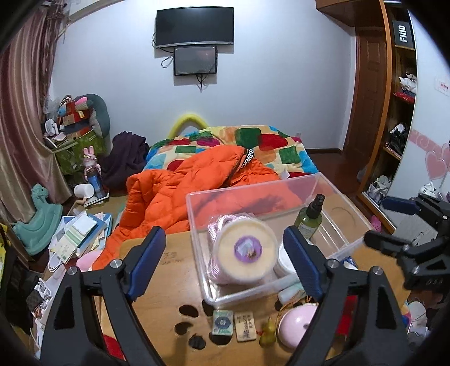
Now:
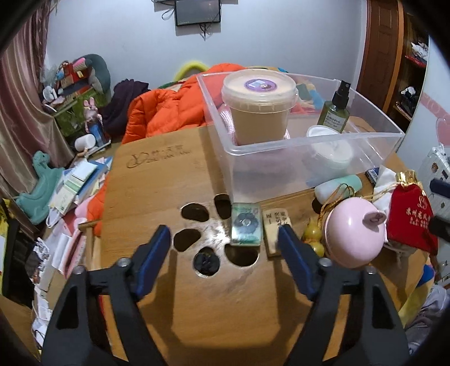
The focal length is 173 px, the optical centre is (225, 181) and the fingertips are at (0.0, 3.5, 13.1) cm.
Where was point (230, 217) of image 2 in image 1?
[212, 317]
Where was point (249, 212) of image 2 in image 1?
[225, 315]
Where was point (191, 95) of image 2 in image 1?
[184, 188]
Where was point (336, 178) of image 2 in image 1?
[298, 283]
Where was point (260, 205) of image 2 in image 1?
[233, 310]
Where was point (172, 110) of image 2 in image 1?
[166, 203]
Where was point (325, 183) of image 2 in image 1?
[287, 289]
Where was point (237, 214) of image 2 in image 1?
[217, 317]
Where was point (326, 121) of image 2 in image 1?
[299, 229]
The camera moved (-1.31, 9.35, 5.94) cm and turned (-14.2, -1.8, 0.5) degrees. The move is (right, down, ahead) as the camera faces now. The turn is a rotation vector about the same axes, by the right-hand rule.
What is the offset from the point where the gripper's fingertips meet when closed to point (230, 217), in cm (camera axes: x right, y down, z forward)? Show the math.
Match in image 1: (212, 317)
Lens distortion: too large to triangulate
Estimated depth ≈ 15.1 cm
Right of the camera = (x - centre x) × depth / focal length = (230 - 225) × 15.1 / 173 = 0.4 cm
Down from the camera = (y - centre y) × depth / focal length = (217 - 181) × 15.1 / 173 = 3.1 cm
From the fingertips = (right, down, depth) - fingertips = (0.4, 3.1, 15.1) - (0.0, 3.5, 13.1) = (0.4, -0.4, 2.0) cm
Is that point where the fingertips would close? no
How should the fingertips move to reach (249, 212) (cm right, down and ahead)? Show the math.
Match in image 1: (225, 315)
Lens distortion: too large to triangulate
Estimated depth ≈ 14.0 cm
Right of the camera = (x - centre x) × depth / focal length = (249 - 225) × 14.0 / 173 = 1.9 cm
Down from the camera = (y - centre y) × depth / focal length = (212 - 181) × 14.0 / 173 = 2.5 cm
From the fingertips = (right, down, depth) - fingertips = (1.9, 2.5, 14.0) - (0.0, 3.5, 13.1) = (1.9, -1.0, 0.9) cm
Is that point where the fingertips would close? maybe
